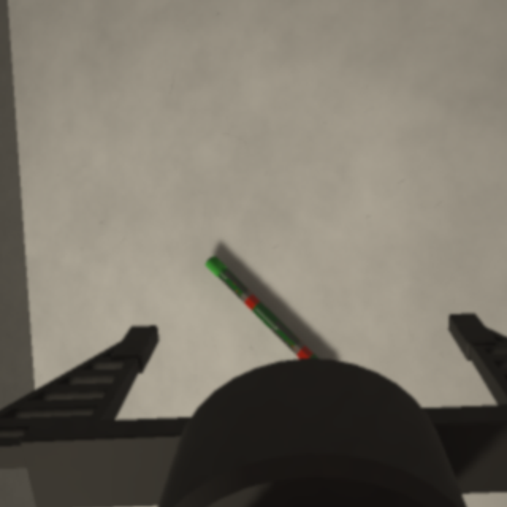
Measured along the approach axis, the fingertips are short of the surface at (377, 2) by 0.187 m.
Measured from the fingertips, the pencil is 0.168 m away.
Measured left/right from the fingertips, the surface at (377, 2) sits 0.054 m right.
